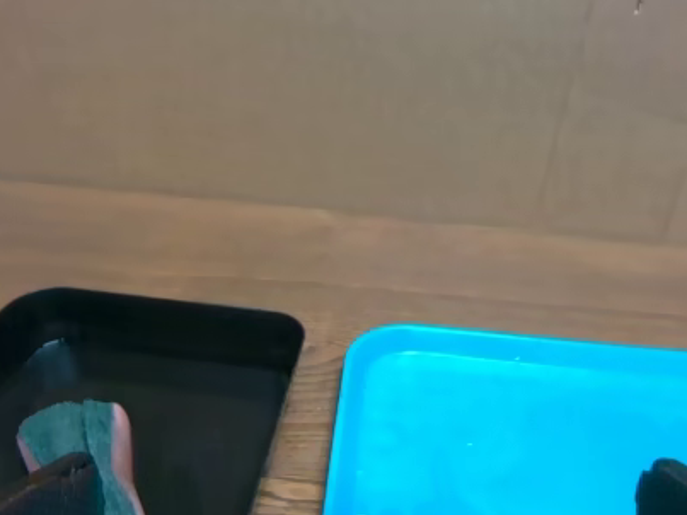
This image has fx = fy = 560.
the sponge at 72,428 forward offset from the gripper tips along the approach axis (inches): 5.7
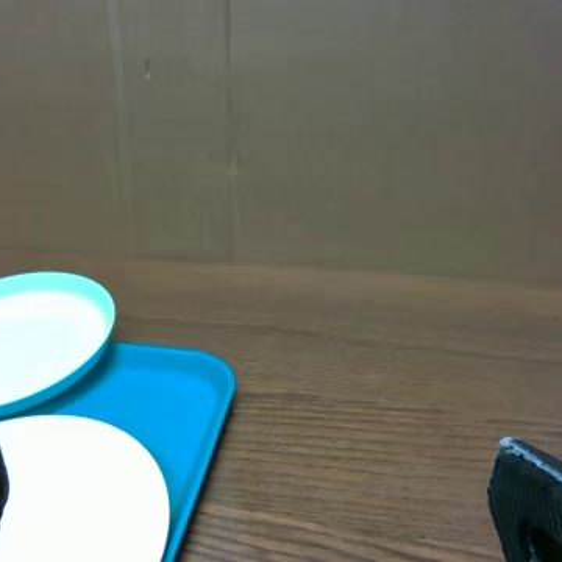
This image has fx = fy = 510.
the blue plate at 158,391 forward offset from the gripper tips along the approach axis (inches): 10.4
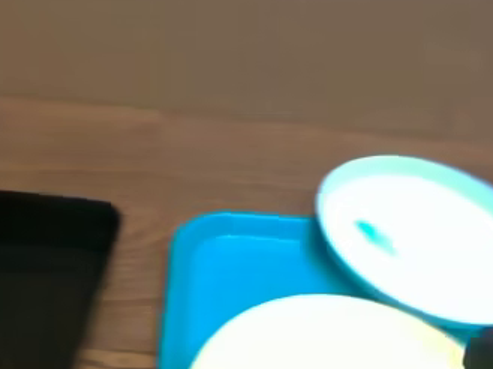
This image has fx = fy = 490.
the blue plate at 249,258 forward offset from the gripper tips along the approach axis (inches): 9.5
